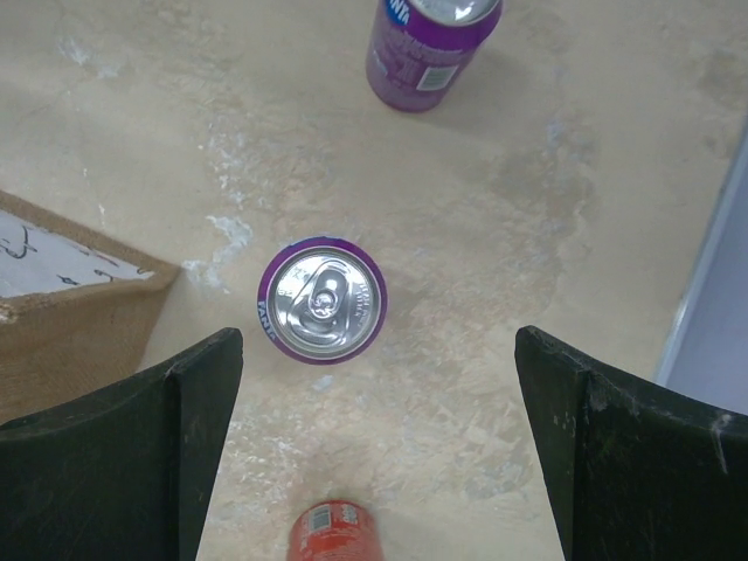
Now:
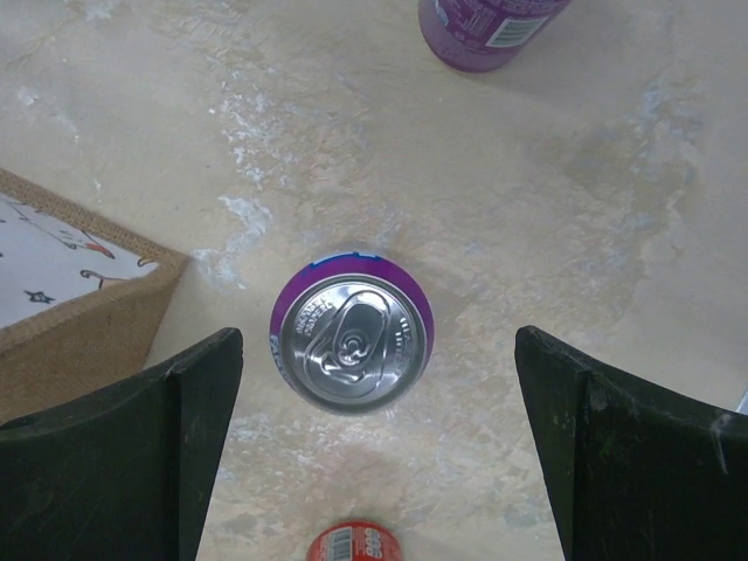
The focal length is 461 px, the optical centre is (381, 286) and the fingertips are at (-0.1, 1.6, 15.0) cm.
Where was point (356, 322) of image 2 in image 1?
[326, 284]
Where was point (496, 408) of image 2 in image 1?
[451, 389]
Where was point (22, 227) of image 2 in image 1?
[36, 245]
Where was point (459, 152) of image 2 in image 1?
[404, 175]
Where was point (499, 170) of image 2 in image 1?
[438, 188]
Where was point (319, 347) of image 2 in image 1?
[298, 305]
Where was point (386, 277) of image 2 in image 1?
[349, 250]
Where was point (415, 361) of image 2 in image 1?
[372, 324]
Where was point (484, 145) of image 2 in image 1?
[424, 169]
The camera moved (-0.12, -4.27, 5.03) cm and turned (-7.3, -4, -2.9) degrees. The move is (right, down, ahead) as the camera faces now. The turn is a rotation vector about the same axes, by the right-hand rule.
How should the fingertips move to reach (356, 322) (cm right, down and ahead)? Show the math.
Match in image 1: (326, 284)
Lens distortion: small
Without the rotation = (326, 284) rotated by (7.3, 4, 2.9) degrees = (360, 223)
Parallax in y = 223 − 322 = -99 px
Pixels from centre = 223 − 286 = -63 px
Depth = (focal length × move down − pixels from centre × move ahead) ÷ parallax = (461 × (-4.27) − (-63) × 5.03) ÷ (-99) = (-1968.47 − (-316.89)) ÷ (-99) = -1651.58 ÷ (-99) = 16.7 cm
Right of the camera = (x − centre x) × depth ÷ focal length = (356 − 381) × 16.7 ÷ 461 = -0.9 cm
Down from the camera = (y − centre y) × depth ÷ focal length = (322 − 286) × 16.7 ÷ 461 = 1.3 cm
Offset = (right, down, depth) − fingertips = (-0.9, 1.3, 16.7) − (-0.1, 1.6, 15.0) = (-0.8, -0.3, 1.7) cm
Would closing now pinch that exact spot? maybe
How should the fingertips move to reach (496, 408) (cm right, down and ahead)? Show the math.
Match in image 1: (451, 389)
Lens distortion: small
Without the rotation = (451, 389) rotated by (7.3, 4, 2.9) degrees = (479, 334)
Parallax in y = 334 − 408 = -74 px
Pixels from centre = 334 − 286 = 48 px
Depth = (focal length × move down − pixels from centre × move ahead) ÷ parallax = (461 × (-4.27) − 48 × 5.03) ÷ (-74) = (-1968.47 − 241.44) ÷ (-74) = -2209.91 ÷ (-74) = 29.9 cm
Right of the camera = (x − centre x) × depth ÷ focal length = (496 − 381) × 29.9 ÷ 461 = 7.5 cm
Down from the camera = (y − centre y) × depth ÷ focal length = (408 − 286) × 29.9 ÷ 461 = 7.9 cm
Offset = (right, down, depth) − fingertips = (7.5, 7.9, 29.9) − (-0.1, 1.6, 15.0) = (7.6, 6.3, 14.9) cm
Would closing now pinch that exact spot? no
